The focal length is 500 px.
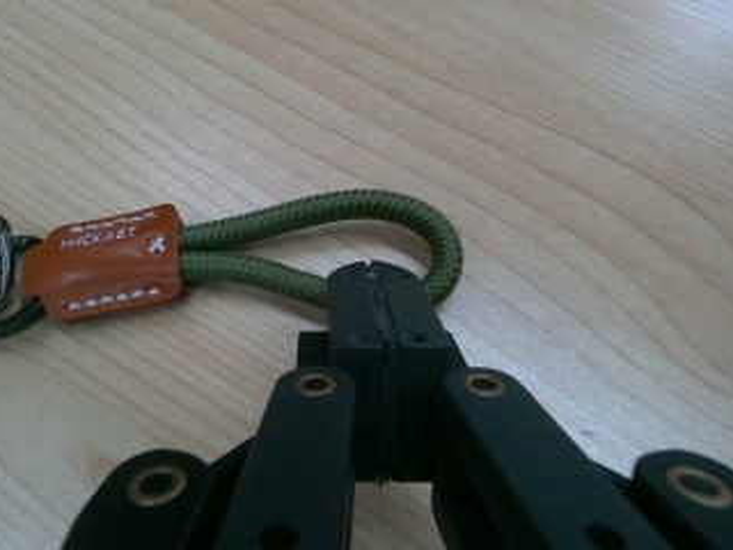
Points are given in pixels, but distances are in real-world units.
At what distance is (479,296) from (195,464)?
8.2 centimetres

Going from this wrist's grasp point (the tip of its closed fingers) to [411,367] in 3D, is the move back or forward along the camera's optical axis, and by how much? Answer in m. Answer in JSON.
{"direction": "back", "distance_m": 0.038}

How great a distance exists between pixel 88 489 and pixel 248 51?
0.415ft

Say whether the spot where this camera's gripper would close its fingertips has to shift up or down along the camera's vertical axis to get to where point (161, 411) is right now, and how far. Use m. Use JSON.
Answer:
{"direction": "down", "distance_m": 0.025}

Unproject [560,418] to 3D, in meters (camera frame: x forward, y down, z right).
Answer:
(0.112, 0.031, 0.042)

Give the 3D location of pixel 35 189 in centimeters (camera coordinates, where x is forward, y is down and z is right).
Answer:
(13.2, -2.4, -9.3)

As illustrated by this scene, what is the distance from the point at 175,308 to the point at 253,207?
0.108ft

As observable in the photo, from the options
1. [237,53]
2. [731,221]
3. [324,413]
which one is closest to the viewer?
[324,413]

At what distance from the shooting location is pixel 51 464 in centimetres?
10.7

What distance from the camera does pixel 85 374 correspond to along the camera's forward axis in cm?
11.4

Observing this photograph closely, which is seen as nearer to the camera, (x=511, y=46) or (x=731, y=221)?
(x=731, y=221)

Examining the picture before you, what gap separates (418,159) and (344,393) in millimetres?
84

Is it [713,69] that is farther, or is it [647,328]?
[713,69]

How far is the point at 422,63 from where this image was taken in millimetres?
147

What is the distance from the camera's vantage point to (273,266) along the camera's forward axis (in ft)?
0.380

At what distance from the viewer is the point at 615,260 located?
0.410ft

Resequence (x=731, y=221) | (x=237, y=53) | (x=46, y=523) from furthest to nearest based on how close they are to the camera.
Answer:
(x=237, y=53), (x=731, y=221), (x=46, y=523)

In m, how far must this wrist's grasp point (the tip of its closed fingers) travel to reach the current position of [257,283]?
0.026

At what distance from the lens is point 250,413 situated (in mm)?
111

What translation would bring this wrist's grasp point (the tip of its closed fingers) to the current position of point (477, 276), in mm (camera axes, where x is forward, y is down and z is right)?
(10, -6, 27)

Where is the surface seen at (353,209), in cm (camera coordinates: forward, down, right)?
(10.9, -1.4, -0.3)

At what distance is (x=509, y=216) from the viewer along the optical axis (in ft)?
0.423

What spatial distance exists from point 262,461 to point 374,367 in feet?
0.081

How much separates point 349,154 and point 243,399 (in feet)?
0.229

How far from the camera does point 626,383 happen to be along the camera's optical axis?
114 millimetres

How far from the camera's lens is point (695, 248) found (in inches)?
4.96

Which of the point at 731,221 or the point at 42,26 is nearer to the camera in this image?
the point at 731,221
